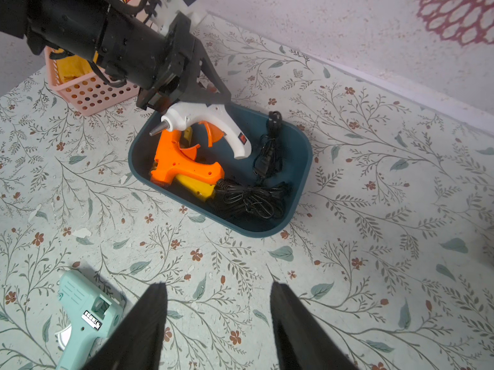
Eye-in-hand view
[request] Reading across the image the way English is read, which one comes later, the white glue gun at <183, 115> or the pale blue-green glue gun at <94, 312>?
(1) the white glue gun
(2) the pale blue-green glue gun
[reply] 1
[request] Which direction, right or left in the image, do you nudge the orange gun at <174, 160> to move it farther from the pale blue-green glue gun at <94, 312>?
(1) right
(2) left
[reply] 1
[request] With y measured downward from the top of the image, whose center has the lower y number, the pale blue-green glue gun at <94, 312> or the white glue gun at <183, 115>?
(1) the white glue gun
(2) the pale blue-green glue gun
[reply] 1
